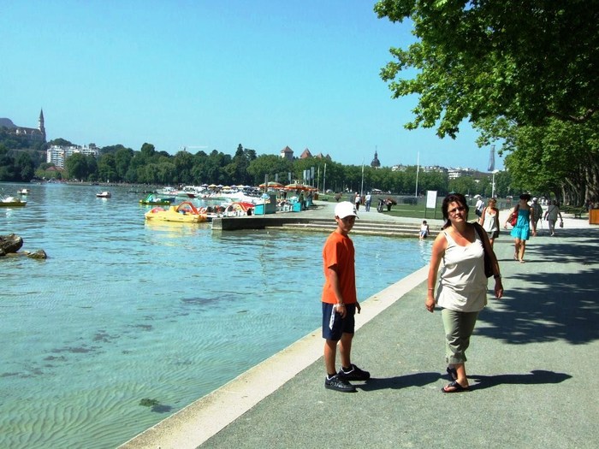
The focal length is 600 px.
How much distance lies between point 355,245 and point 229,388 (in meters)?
17.5

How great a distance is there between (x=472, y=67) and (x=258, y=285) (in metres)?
7.13

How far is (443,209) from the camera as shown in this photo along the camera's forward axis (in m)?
5.46

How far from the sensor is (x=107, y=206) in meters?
63.9

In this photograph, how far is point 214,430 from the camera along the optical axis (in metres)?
4.33

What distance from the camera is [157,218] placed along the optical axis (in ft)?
118

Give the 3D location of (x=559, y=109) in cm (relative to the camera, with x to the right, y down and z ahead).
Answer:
(635, -282, 1463)

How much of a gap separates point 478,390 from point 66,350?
5272 mm

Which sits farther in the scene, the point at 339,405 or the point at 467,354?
the point at 467,354

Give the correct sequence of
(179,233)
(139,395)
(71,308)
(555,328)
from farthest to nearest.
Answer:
(179,233)
(71,308)
(555,328)
(139,395)

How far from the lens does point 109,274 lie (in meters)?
14.6

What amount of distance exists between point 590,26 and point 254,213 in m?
30.0

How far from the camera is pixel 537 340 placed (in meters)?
7.07

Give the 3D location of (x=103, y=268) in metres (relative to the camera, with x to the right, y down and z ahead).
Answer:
(-5.18, 1.15, 15.78)

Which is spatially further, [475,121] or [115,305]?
[475,121]

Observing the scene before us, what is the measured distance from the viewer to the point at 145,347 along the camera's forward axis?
7922 millimetres

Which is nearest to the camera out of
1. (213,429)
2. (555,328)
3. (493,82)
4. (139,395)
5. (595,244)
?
(213,429)

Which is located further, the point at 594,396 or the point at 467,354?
the point at 467,354

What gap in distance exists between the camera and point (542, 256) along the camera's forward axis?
54.6 ft

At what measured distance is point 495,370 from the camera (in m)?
5.85

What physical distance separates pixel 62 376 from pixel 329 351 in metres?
3.35

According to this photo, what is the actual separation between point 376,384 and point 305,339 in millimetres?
1825

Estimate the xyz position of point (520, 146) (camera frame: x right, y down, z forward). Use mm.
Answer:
(15472, -5447, 41875)
